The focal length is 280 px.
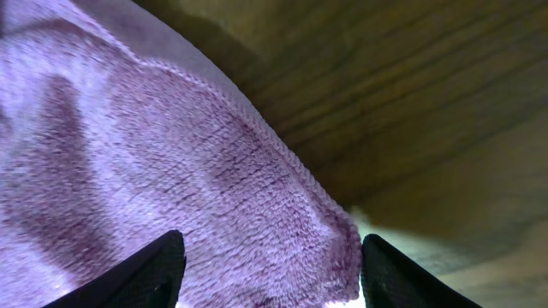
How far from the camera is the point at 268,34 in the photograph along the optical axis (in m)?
0.107

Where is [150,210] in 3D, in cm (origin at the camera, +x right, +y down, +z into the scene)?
(-5.6, 2.7, 12.8)

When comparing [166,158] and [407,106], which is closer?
[407,106]

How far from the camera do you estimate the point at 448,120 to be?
9.2 cm

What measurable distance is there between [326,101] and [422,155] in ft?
0.127

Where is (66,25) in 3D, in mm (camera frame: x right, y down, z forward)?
(-88, -55, 119)

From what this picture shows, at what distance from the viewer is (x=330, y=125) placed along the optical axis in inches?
4.15

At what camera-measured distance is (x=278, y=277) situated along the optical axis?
0.116 meters

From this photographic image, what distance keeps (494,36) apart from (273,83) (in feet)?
0.239

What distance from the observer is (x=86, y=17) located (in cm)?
10.8

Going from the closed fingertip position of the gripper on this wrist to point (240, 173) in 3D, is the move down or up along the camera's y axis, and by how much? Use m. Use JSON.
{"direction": "up", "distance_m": 0.026}

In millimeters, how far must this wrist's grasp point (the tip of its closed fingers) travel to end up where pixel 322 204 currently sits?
26

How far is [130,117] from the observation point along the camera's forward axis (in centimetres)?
12.0

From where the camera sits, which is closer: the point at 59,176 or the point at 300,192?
the point at 300,192

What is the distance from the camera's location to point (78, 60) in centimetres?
11.7

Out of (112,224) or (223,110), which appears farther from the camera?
(112,224)

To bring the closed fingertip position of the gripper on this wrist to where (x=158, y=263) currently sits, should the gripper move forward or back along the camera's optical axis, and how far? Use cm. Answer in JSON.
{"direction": "back", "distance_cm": 2.0}

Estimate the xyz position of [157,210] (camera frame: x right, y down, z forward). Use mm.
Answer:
(-52, 26, 127)

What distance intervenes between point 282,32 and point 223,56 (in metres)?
0.026

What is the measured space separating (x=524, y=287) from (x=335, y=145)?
79mm

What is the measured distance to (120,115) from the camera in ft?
0.396

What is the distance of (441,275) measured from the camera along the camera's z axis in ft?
0.333

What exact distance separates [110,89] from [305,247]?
105mm

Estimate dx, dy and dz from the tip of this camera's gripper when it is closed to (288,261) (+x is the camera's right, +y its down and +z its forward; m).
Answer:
(0.007, 0.010, 0.019)
